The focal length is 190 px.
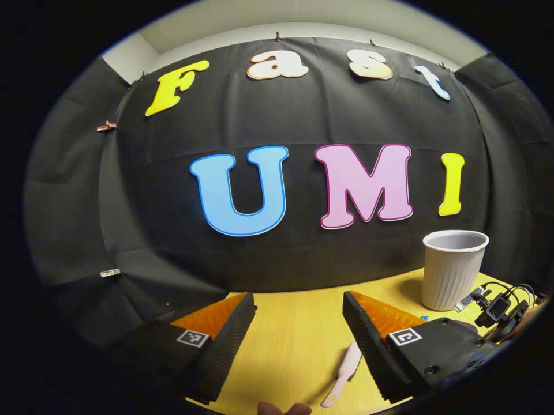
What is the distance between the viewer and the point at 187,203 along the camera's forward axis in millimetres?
603

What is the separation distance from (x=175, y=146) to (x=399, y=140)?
0.80 meters

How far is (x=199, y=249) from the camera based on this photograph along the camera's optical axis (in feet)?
2.09

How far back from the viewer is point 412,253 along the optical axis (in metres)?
0.59

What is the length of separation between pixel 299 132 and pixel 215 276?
669 mm

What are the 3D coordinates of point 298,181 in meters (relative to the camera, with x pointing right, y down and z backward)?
(0.066, -0.094, -0.572)

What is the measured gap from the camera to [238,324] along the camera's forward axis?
0.09 metres

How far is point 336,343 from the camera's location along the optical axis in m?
0.37

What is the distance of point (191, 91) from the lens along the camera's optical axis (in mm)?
525

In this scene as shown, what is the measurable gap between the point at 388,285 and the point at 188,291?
856mm

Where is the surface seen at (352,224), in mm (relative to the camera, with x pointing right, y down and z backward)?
(259, 66, -595)

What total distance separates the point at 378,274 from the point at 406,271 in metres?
0.14

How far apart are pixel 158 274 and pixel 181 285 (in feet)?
0.39

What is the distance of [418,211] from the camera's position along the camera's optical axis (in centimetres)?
55.6

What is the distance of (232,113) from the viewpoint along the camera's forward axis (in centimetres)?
53.4

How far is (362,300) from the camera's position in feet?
0.35

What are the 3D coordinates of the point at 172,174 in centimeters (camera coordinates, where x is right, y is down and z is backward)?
(-38.3, -13.7, -58.6)

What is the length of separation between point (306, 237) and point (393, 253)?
36.7cm
